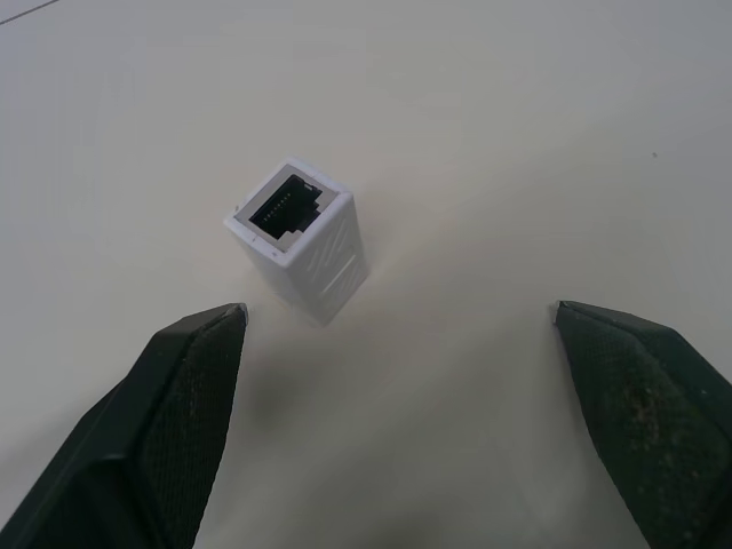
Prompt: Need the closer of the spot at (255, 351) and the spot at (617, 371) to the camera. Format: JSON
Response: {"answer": "spot at (617, 371)"}

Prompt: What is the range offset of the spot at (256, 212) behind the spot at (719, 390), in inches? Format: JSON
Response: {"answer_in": 1.1}

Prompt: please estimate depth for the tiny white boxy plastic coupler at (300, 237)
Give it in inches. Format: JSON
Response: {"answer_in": 3.3}

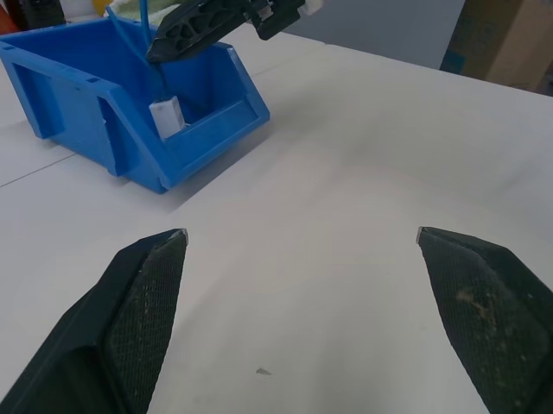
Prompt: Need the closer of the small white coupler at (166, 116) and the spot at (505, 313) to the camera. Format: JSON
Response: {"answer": "spot at (505, 313)"}

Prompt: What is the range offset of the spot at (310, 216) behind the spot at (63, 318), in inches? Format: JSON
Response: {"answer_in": 7.2}

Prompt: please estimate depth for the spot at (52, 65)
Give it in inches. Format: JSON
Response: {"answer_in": 8.4}

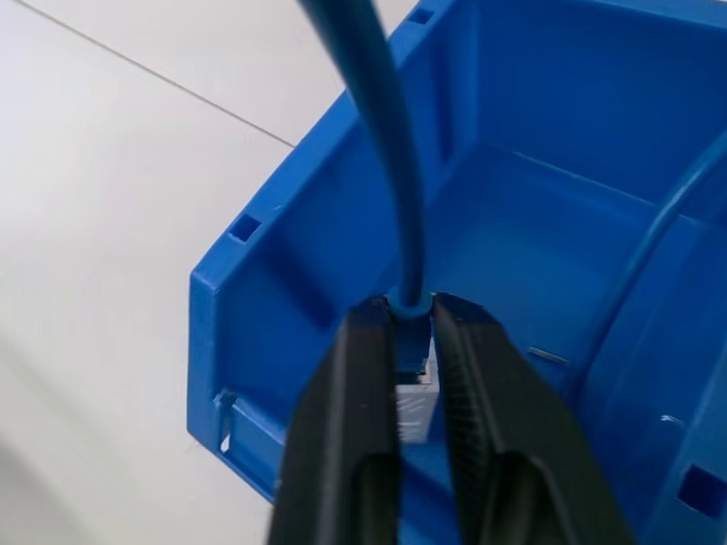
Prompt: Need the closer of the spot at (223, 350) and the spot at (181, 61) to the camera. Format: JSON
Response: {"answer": "spot at (223, 350)"}

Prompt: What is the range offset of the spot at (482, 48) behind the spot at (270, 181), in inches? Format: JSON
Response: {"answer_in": 1.5}

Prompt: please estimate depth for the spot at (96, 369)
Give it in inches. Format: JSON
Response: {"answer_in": 8.4}

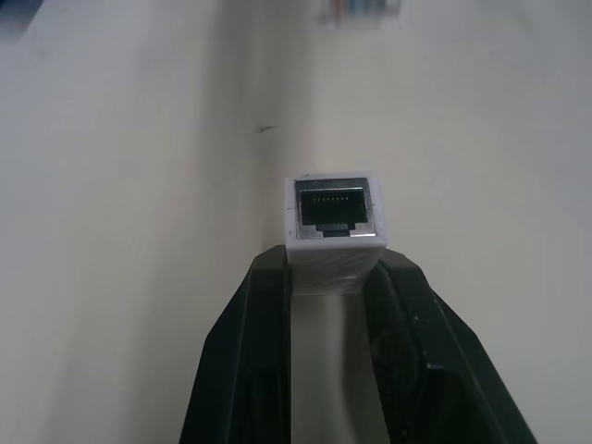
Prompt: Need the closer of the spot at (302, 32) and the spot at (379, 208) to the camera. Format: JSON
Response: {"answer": "spot at (379, 208)"}

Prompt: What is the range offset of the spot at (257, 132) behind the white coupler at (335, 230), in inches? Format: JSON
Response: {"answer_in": 2.2}

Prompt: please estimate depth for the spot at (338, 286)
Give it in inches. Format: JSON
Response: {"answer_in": 3.7}

